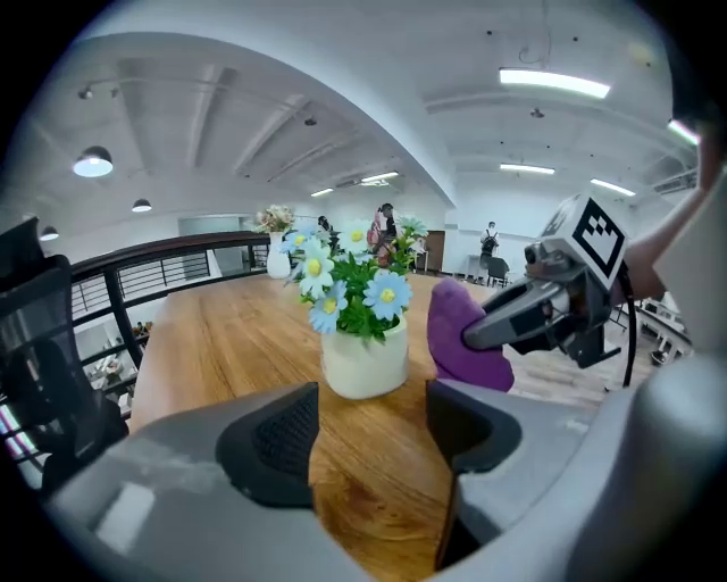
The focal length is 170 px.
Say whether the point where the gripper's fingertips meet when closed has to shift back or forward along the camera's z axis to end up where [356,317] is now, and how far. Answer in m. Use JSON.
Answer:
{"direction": "forward", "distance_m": 0.036}

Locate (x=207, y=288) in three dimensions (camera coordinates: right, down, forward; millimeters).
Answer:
(-666, -24, 564)

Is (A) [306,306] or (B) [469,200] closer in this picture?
(A) [306,306]

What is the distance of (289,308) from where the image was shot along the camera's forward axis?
401 mm

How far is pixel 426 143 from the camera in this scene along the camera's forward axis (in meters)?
2.142

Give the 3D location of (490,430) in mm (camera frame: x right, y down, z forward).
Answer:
(50, 55, 49)

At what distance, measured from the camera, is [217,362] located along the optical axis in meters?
0.195

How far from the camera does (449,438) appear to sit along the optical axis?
0.238ft

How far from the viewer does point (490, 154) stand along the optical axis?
2.711 m

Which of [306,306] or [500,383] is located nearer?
[500,383]

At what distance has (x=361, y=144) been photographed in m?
3.099

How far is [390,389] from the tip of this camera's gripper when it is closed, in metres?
0.084

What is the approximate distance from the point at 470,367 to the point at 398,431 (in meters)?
0.095

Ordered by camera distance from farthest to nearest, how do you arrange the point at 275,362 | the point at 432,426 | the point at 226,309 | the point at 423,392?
1. the point at 226,309
2. the point at 275,362
3. the point at 423,392
4. the point at 432,426

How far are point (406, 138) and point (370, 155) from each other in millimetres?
2376

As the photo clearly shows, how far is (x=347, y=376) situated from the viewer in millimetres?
162

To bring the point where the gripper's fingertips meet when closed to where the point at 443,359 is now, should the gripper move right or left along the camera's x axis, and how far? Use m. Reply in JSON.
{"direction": "right", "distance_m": 0.075}

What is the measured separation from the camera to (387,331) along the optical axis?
159mm

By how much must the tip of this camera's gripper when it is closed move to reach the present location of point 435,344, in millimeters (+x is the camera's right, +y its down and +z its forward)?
(68, 3, 67)

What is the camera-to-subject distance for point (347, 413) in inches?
5.90

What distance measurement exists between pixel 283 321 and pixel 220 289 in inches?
17.63

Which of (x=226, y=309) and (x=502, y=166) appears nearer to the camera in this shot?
(x=226, y=309)

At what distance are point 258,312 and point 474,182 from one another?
547.0 cm

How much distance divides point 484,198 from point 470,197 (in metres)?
0.366

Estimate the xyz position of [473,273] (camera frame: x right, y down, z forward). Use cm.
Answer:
(299.0, -57.8, 434.9)

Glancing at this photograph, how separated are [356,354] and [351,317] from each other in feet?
0.121

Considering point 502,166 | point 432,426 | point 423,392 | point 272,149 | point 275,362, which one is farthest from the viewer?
point 272,149
